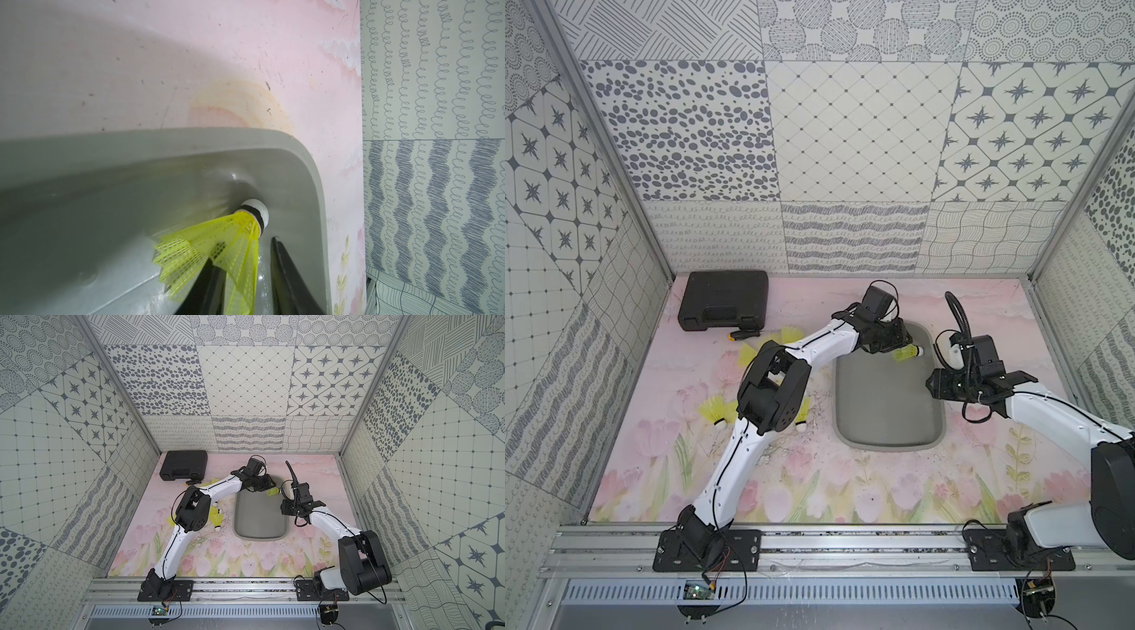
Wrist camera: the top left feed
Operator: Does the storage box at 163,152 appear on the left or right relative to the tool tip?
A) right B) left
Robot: B
